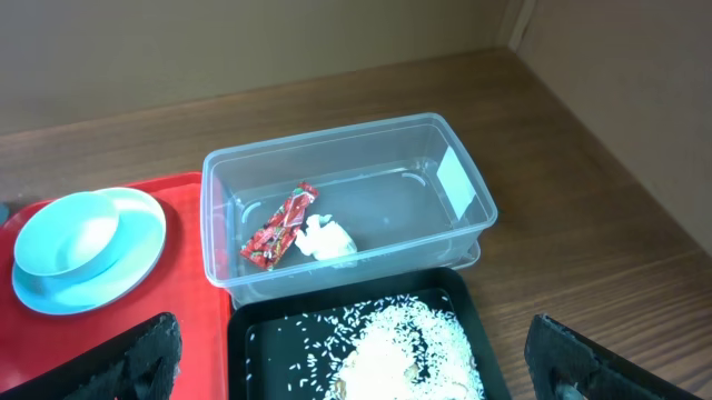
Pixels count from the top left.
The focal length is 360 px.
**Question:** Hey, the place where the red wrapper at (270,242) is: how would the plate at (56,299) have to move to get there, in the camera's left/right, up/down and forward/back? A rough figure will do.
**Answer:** Right 26 centimeters; up 7 centimeters; forward 3 centimeters

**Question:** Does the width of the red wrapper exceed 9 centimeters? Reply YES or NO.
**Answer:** NO

